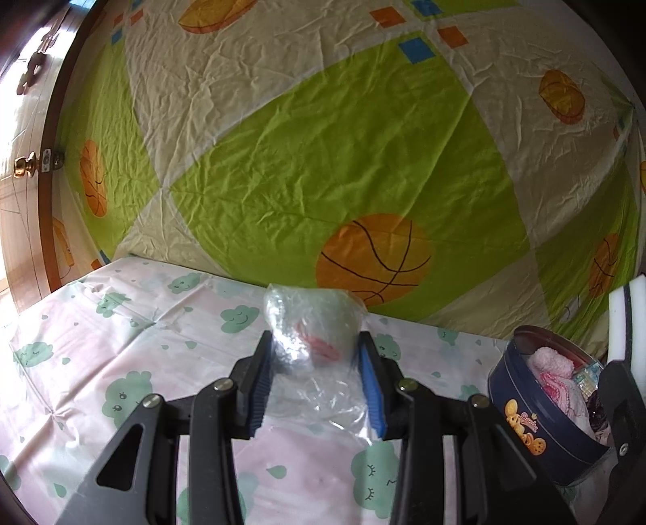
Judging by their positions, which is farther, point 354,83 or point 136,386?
point 354,83

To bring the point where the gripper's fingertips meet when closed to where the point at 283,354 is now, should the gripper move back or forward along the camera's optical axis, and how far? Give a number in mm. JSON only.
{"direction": "back", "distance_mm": 29}

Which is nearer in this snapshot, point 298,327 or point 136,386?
point 298,327

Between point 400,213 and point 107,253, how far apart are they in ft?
1.92

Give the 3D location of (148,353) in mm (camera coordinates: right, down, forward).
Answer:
(-170, 79, 200)

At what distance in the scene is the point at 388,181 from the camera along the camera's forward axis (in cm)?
26.2

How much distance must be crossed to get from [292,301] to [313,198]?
0.19 m

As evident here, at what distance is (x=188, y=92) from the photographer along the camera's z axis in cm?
23.9

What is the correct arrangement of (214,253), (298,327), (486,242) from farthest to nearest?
(214,253), (486,242), (298,327)

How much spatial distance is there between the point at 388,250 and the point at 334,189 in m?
0.10

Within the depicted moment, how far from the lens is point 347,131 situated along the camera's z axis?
0.25 m

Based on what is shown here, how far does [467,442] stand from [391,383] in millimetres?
37

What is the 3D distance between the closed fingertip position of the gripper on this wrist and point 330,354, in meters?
0.03

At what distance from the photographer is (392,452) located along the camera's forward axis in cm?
15.9

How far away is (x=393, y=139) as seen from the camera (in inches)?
9.53

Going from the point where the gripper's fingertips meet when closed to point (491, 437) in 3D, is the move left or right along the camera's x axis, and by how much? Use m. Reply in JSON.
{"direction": "right", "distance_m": 0.052}

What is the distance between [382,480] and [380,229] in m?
0.26

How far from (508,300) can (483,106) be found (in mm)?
312

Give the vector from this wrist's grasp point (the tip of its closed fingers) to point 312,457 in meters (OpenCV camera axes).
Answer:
(-0.002, 0.101, 0.018)

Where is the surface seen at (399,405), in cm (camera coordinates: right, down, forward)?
(2.9, 4.4, 7.3)

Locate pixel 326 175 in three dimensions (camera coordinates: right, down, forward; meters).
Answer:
(0.013, -0.117, 0.269)

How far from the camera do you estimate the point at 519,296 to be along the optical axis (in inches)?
12.78

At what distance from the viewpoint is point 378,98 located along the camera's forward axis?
0.737 ft

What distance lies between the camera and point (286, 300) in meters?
0.12

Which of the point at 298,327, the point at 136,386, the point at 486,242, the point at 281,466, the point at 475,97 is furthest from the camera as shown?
the point at 486,242

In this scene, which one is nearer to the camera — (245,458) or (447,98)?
(245,458)

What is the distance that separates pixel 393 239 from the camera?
0.957 feet
